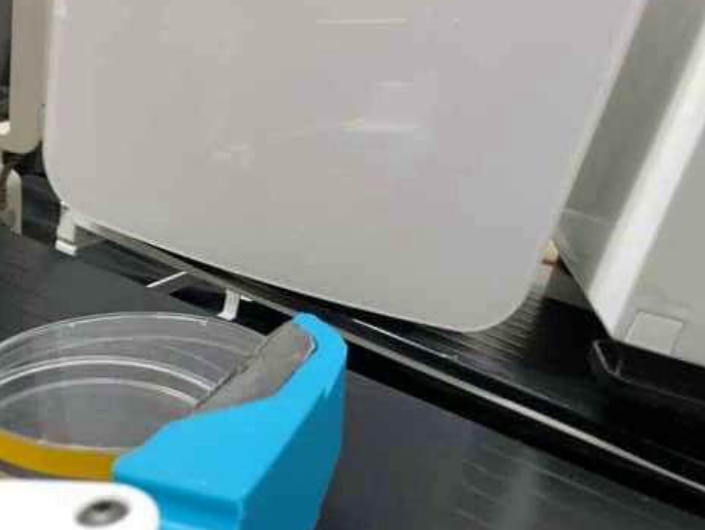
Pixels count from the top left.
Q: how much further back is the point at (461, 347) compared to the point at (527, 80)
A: 5 centimeters
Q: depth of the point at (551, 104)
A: 31 centimeters
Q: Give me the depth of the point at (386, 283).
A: 34 centimeters
